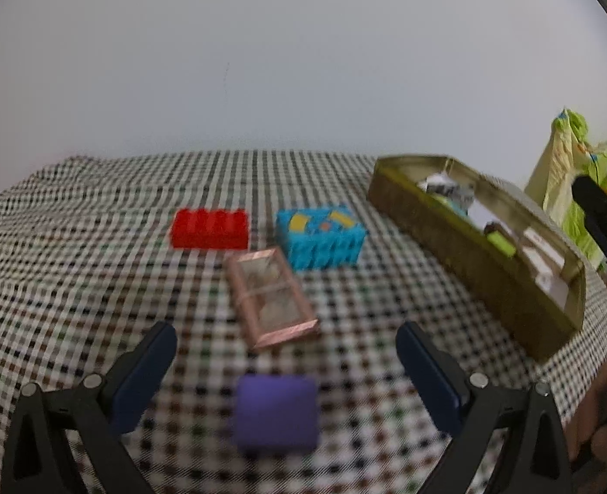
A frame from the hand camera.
Measured from the camera, the gold tin tray at column 467, row 264 is 205mm away.
The distance from the camera to the pink framed box at column 271, row 303 is 155mm.
Seen from the camera, the red brick at column 211, row 228 lies at a depth of 196mm.
The blue brick at column 320, row 238 is at a depth of 189mm.
From where the picture was taken, the purple block at column 277, row 412 is about 103mm away.
The z-distance from the camera to point column 258, row 393 is 109mm.
Looking at point column 241, row 82 and point column 434, row 312, the camera sits closer to point column 434, row 312.
The depth at point column 409, row 136 is 422mm.
